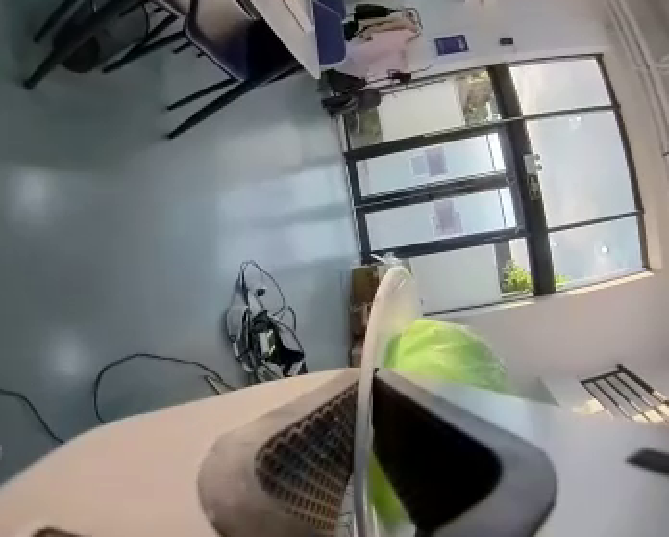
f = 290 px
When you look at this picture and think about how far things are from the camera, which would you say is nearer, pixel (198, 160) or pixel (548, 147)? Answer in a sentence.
Checking pixel (198, 160) against pixel (548, 147), the one with less depth is pixel (198, 160).
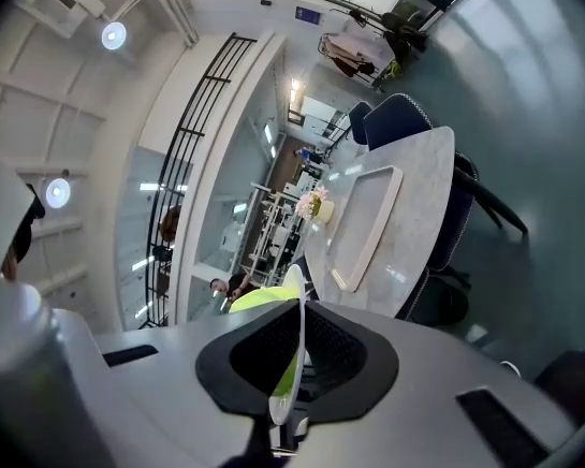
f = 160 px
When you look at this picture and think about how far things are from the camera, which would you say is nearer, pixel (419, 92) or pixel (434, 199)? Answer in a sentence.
Checking pixel (419, 92) against pixel (434, 199), the one with less depth is pixel (434, 199).
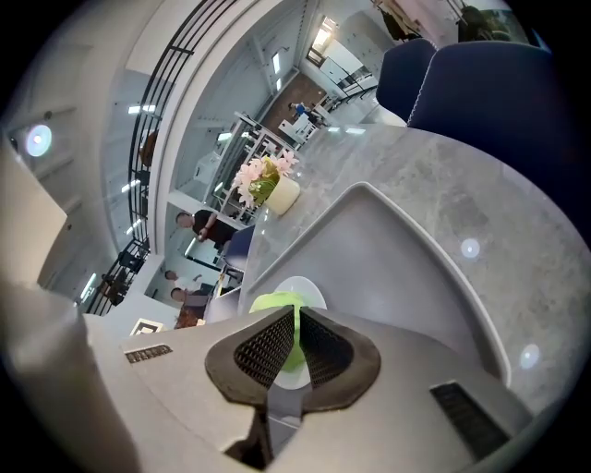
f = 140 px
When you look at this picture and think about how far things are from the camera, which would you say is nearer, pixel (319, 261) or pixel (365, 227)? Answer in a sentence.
Checking pixel (319, 261) against pixel (365, 227), the one with less depth is pixel (365, 227).
